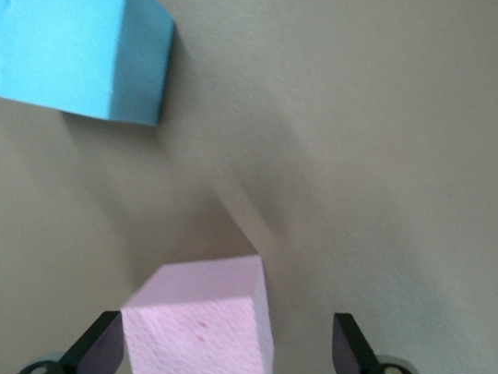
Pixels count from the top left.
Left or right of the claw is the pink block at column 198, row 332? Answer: left
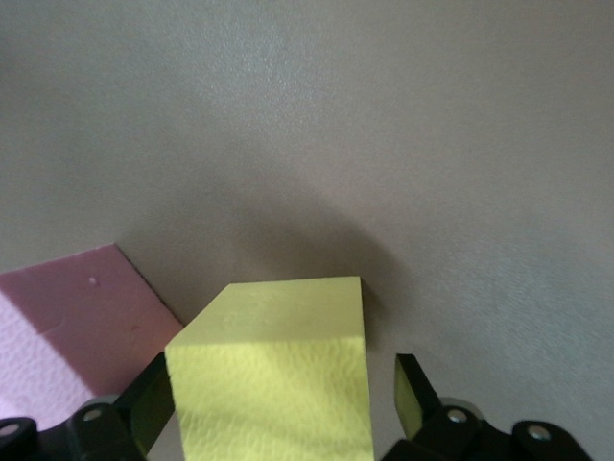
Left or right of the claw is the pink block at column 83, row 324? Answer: left
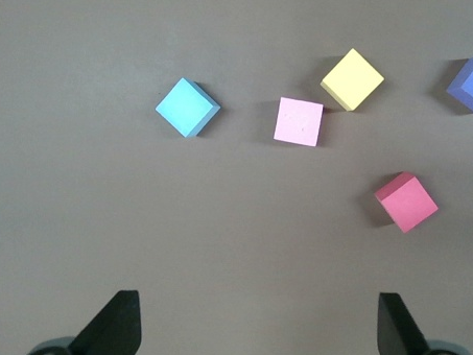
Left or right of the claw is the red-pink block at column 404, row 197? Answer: right
